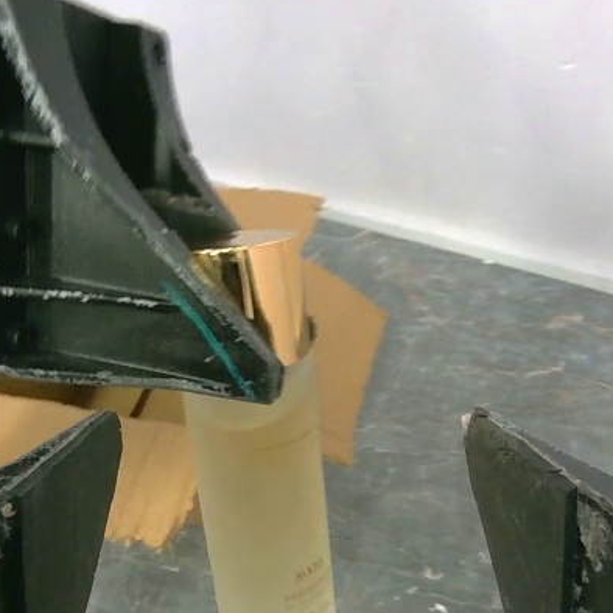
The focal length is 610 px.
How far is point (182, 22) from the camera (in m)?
0.660
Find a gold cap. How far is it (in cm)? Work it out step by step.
Position in the image: (257, 268)
Edge pixels: (241, 312), (301, 256)
Span in the image = sqrt((301 - 241)**2 + (312 - 256)**2) = 82 px
Real span ~ 2.4 cm
Depth = focal length * real span / span in the image = 610 * 2.4 / 82 = 17.9 cm
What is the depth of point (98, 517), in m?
0.133
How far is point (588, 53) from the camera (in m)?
0.482
